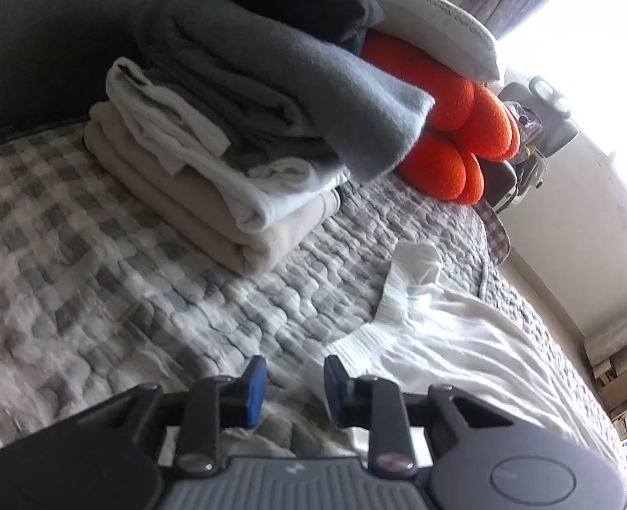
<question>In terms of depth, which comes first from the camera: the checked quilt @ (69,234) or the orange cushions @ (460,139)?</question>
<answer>checked quilt</answer>
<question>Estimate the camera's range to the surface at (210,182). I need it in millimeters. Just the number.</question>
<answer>207</answer>
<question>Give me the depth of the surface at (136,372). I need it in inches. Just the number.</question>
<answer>5.5</answer>
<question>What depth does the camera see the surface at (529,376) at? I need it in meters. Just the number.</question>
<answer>0.274</answer>
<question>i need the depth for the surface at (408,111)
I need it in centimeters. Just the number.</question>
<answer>20.6</answer>
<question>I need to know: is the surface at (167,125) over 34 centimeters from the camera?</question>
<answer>No.</answer>
